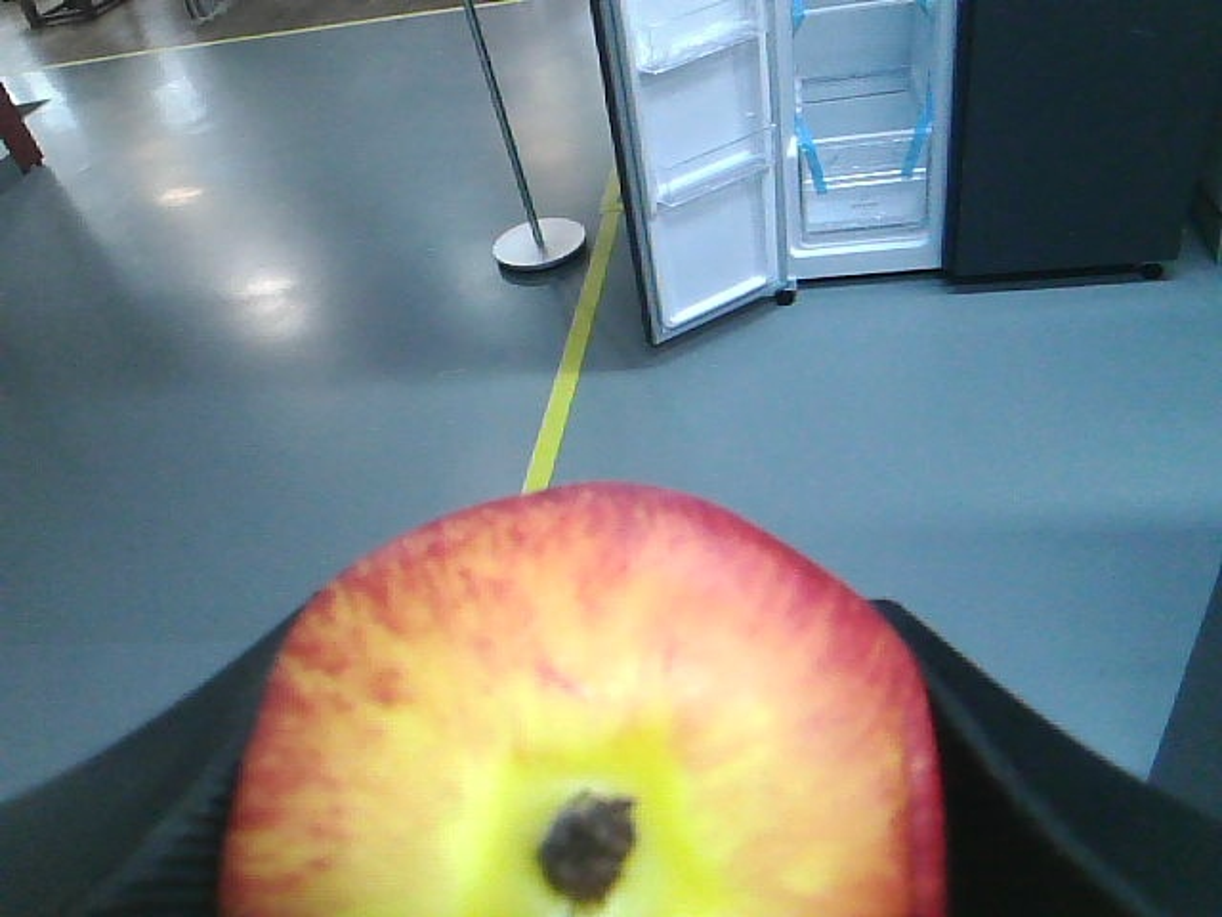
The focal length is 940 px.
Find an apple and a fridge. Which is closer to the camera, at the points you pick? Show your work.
Apple: pixel (583, 698), depth: about 8.2 cm
Fridge: pixel (783, 125), depth: about 201.4 cm
Depths: 8.2 < 201.4
Closer to the camera: apple
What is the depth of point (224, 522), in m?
2.01
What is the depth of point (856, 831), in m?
0.08
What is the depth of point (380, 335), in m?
2.51
